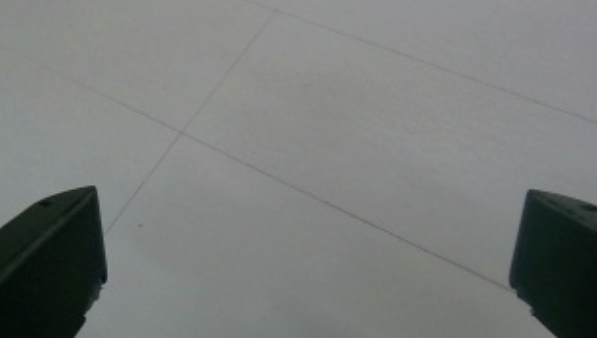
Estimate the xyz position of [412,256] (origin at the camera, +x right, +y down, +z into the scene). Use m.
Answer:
(0.046, 0.036, 0.175)

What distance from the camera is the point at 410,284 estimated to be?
0.557ft

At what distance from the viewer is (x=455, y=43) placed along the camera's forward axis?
229mm

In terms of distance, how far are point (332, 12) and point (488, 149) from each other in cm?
11.1

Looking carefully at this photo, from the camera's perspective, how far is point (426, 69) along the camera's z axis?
0.221 metres

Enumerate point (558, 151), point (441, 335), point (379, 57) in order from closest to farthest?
point (441, 335) → point (558, 151) → point (379, 57)

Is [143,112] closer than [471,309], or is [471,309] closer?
[471,309]

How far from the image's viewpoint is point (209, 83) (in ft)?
0.718

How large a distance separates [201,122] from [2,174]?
0.327 feet

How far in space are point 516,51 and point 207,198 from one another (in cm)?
17.2

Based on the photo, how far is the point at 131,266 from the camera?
0.173m

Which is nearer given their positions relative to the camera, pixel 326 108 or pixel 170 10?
pixel 326 108

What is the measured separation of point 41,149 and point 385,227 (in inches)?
6.62

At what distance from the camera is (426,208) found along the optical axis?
0.608 ft

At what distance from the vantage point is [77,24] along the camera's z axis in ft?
0.792

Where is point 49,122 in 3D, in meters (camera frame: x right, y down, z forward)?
(-0.128, -0.024, 0.209)

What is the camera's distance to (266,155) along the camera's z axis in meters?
0.198

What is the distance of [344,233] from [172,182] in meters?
0.081

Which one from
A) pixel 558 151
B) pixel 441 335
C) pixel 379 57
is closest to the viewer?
pixel 441 335

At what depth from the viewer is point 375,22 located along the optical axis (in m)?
0.237

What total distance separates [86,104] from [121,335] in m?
0.120

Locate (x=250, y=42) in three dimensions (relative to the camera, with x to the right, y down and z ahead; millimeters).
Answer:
(-26, -69, 232)

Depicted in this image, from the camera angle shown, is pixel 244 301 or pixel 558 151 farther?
pixel 558 151
